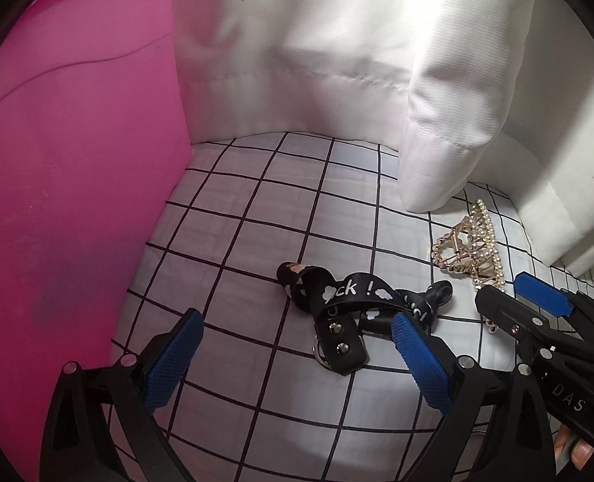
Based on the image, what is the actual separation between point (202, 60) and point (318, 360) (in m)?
0.238

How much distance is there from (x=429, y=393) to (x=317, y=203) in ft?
0.476

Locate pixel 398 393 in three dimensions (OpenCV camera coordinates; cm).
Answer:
(6.0, 9.1, 11.1)

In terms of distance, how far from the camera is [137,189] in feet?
0.427

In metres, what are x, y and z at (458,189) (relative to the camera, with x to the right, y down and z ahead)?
(0.148, -0.048, 0.180)

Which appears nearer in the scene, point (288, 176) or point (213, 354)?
point (213, 354)

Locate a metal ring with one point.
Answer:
[318, 355]

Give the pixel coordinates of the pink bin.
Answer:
[71,202]

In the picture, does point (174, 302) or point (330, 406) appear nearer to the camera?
point (330, 406)

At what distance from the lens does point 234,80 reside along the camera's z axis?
0.564 ft

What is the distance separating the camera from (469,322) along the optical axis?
13.1 centimetres

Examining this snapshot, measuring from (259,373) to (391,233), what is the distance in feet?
0.428

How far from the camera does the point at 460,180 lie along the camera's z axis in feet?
0.502

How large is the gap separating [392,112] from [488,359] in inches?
8.93

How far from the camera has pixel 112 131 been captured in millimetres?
89

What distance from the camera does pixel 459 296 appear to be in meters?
0.142

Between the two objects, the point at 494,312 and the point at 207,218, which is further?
the point at 207,218

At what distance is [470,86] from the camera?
0.304ft

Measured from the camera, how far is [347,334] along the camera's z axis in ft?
0.413
